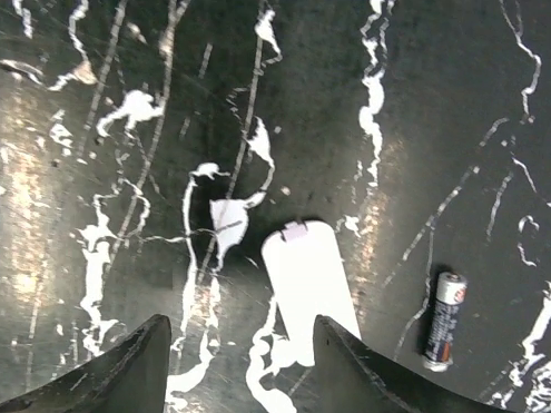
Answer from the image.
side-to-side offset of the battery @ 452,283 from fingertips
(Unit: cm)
Right 8.1 cm
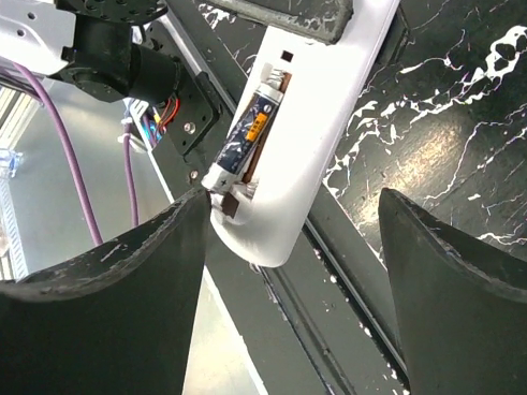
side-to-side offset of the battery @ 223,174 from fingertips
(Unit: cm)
Left 2.5 cm
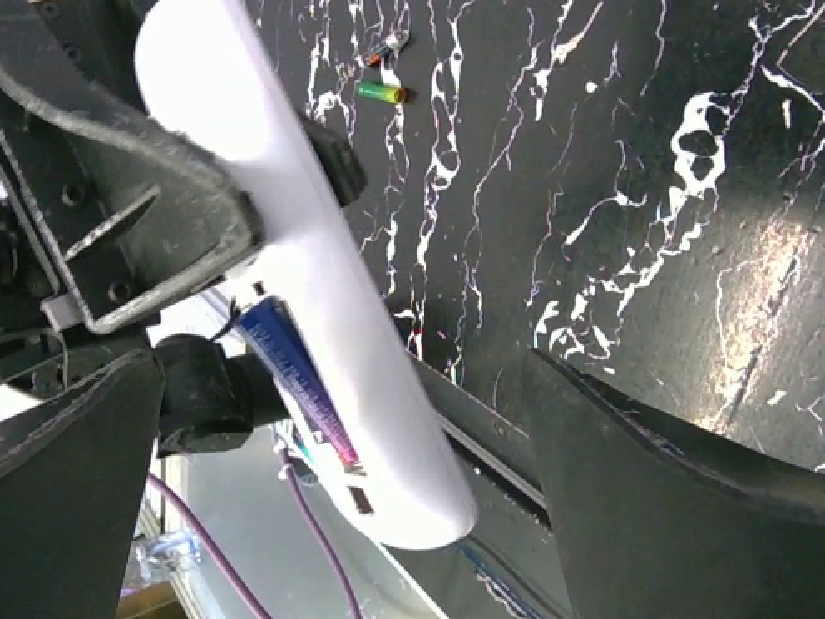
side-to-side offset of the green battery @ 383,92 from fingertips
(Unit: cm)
Right 2.5 cm
